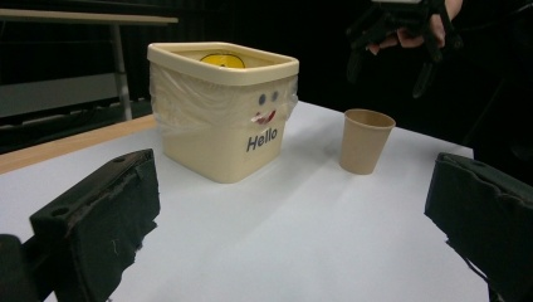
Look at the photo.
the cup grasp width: 5.4 cm
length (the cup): 10.0 cm
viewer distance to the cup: 38.5 cm
